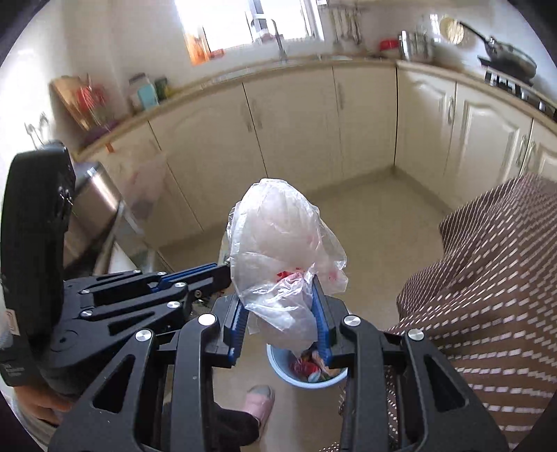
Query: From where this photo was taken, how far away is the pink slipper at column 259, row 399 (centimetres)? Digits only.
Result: 52.3
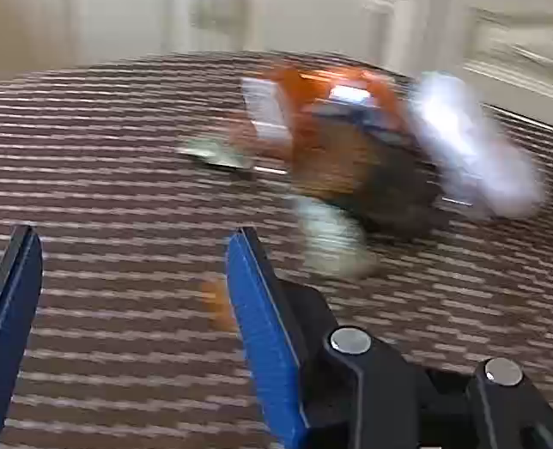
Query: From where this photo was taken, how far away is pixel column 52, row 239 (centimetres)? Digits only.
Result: 24.6
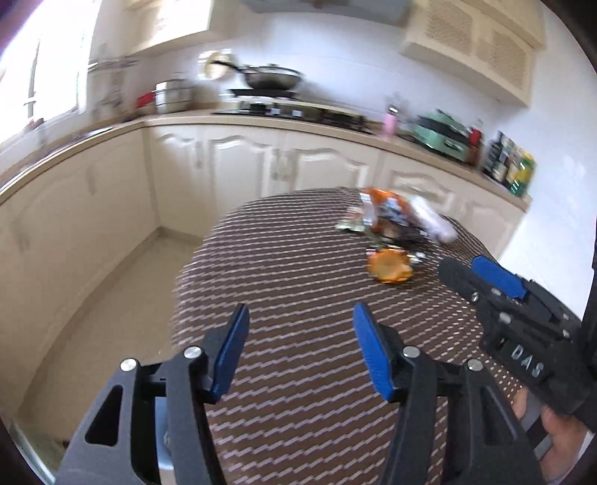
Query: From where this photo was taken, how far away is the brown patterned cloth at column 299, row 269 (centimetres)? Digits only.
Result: 27.3
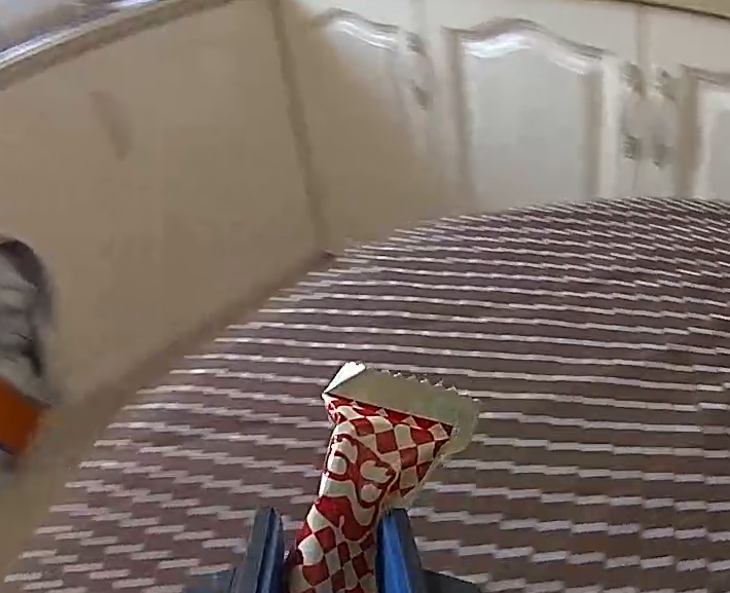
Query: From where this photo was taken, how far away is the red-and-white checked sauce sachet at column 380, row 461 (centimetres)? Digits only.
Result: 11.9
